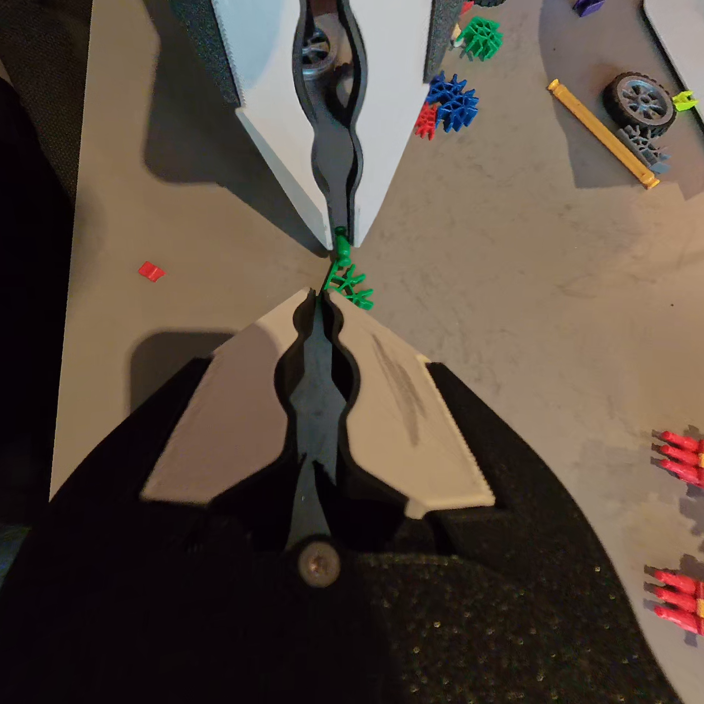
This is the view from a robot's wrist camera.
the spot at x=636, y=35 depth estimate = 26 cm
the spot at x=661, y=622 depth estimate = 17 cm
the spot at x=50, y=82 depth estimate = 22 cm
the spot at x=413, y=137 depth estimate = 20 cm
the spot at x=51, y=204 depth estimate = 21 cm
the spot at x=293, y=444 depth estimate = 8 cm
